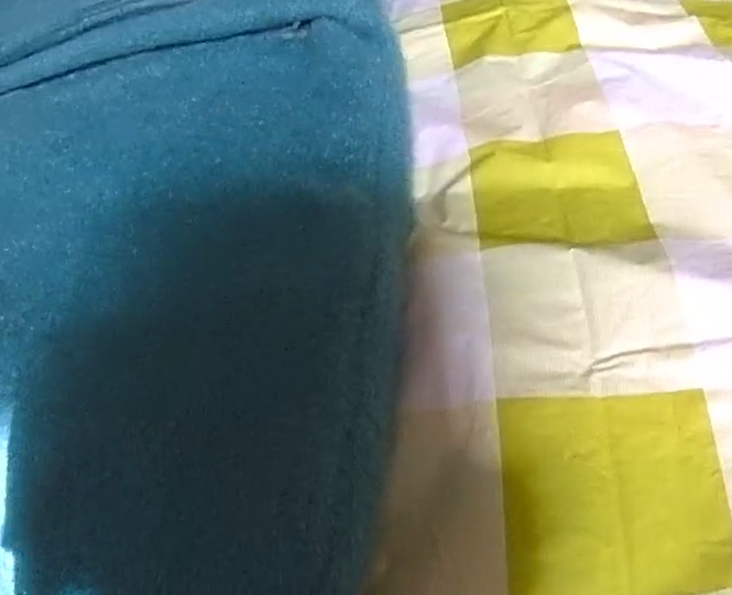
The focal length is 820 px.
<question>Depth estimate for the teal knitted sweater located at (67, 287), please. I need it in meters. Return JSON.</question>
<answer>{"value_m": 0.258}</answer>
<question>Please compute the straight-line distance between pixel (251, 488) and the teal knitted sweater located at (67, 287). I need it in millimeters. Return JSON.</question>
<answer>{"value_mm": 109}</answer>
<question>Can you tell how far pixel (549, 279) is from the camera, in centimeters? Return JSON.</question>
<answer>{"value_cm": 23.8}</answer>
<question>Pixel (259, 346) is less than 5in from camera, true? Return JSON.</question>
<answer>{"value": false}</answer>
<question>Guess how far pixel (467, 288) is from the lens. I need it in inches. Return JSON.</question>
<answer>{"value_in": 9.5}</answer>
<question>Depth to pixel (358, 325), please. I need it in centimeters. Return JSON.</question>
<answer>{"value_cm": 22.4}</answer>
